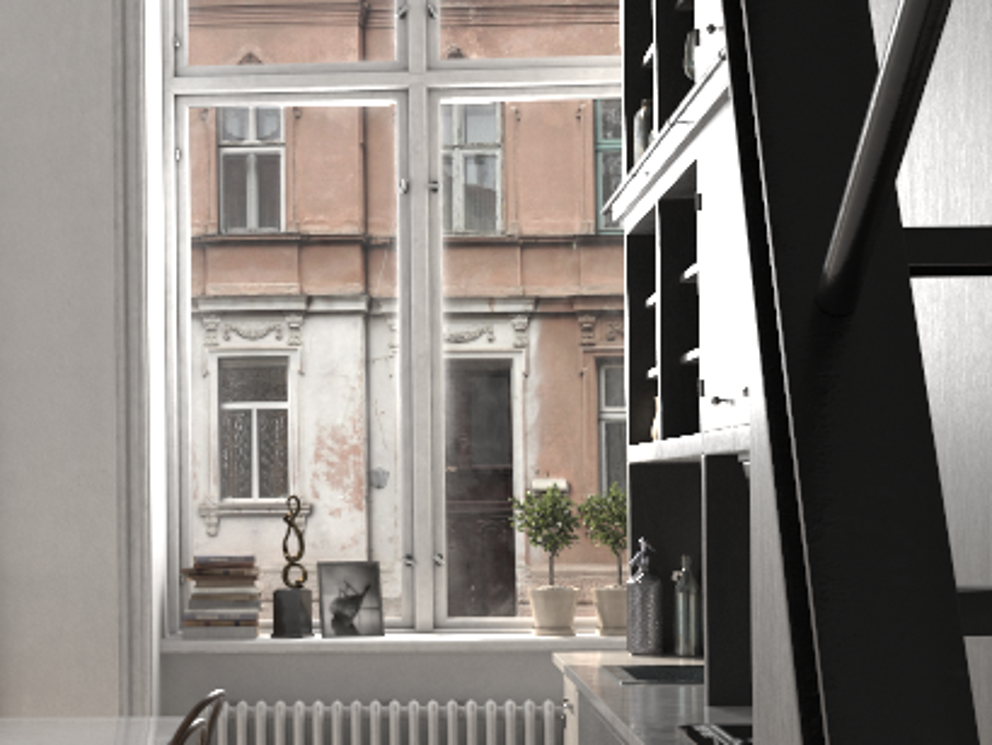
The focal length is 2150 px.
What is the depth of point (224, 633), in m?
7.33
